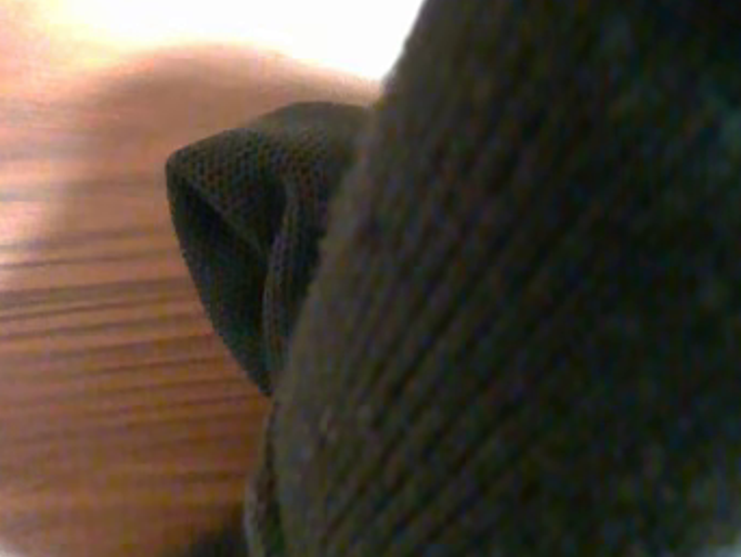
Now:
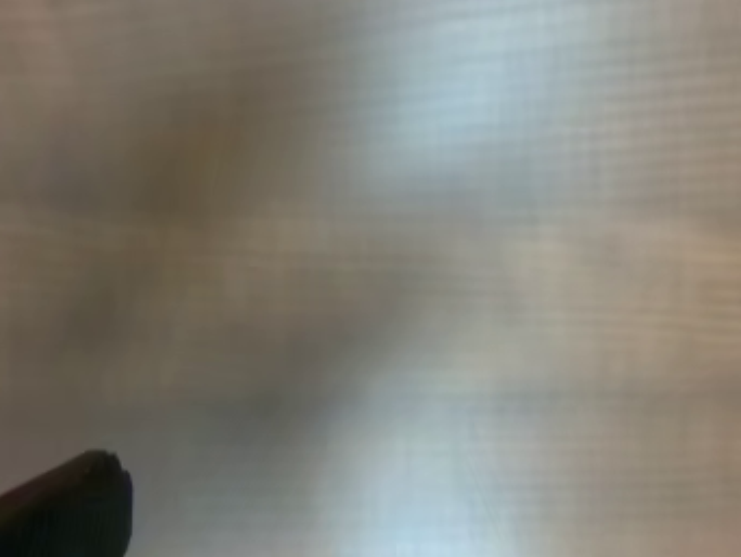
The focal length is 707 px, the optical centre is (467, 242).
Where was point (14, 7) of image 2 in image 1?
out of view
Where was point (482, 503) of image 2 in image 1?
out of view
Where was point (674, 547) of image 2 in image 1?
out of view
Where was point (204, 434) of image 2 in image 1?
out of view
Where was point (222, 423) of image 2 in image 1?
out of view
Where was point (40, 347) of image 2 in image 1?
out of view
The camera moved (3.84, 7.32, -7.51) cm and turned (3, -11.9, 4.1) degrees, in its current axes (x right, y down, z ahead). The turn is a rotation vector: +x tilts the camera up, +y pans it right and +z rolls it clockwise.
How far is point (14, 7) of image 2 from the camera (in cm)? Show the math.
In image 1: out of view, so can't triangulate
Estimated depth ≈ 24.1 cm
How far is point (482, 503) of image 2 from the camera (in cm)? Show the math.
In image 1: out of view, so can't triangulate
Estimated depth ≈ 30.3 cm
